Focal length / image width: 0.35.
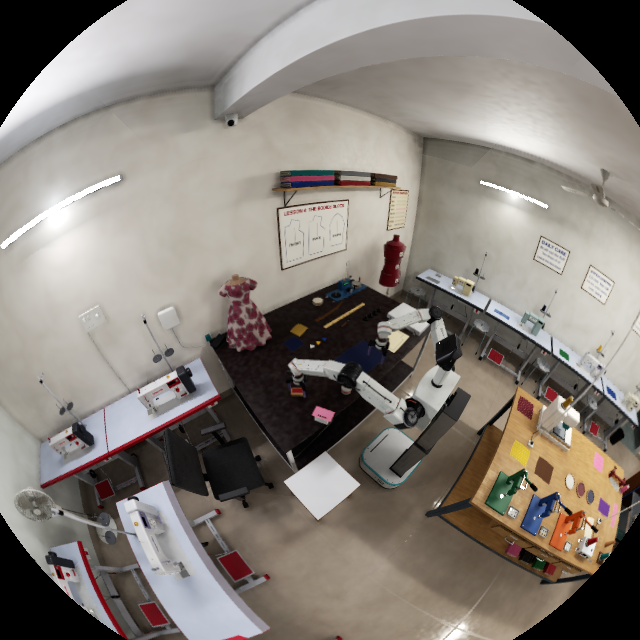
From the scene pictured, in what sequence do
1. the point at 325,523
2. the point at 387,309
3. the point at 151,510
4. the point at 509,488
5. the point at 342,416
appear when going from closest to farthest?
the point at 151,510
the point at 509,488
the point at 325,523
the point at 342,416
the point at 387,309

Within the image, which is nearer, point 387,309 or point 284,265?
point 284,265

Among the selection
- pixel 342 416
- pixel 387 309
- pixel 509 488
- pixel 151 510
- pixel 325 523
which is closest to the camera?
pixel 151 510

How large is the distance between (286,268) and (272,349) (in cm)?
83.5

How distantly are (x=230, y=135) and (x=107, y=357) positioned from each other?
2.037 m

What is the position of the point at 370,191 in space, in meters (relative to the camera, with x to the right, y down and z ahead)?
(0.627, -1.595, 2.435)

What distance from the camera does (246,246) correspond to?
1805mm

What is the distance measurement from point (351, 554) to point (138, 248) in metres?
2.933

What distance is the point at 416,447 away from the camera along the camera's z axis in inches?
47.92

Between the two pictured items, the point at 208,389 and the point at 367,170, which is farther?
the point at 367,170

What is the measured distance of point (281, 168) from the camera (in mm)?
1615

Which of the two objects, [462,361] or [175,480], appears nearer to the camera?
[175,480]

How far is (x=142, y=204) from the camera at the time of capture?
1.054m

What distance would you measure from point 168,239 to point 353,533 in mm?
2809

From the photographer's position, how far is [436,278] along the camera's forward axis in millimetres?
3331

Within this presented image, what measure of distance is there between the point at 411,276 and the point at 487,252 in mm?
1587

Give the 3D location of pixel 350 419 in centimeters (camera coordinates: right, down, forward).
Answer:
(31.0, 101.0, 212.0)

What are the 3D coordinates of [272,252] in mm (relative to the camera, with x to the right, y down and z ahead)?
(-445, -633, 2014)

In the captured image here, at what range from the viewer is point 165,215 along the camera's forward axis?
1.215 m

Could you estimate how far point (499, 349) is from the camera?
3.032 m

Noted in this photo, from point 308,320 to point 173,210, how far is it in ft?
5.113

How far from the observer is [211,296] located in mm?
1801

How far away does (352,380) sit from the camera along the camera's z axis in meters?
1.015
